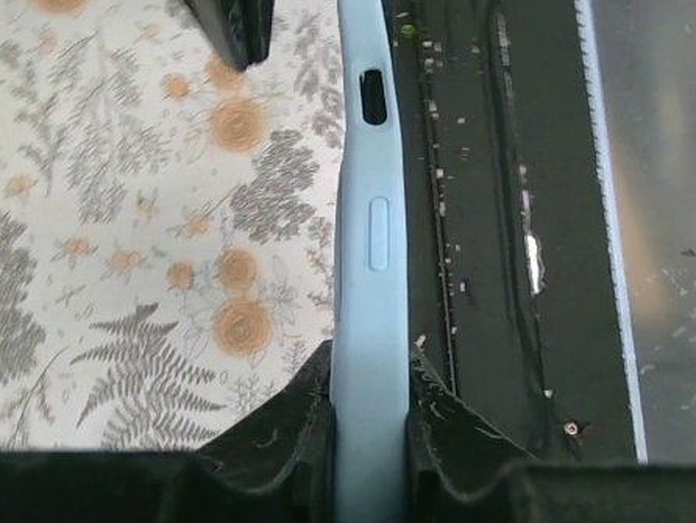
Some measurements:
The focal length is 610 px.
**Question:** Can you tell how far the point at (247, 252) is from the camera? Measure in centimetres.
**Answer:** 44cm.

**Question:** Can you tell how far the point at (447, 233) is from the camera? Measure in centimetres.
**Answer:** 44cm.

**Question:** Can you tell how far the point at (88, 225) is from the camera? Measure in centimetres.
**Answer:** 44cm.

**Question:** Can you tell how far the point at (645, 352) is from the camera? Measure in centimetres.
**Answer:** 42cm.

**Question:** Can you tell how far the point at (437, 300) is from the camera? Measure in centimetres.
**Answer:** 43cm.

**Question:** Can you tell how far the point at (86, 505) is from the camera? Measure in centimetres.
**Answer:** 3cm.

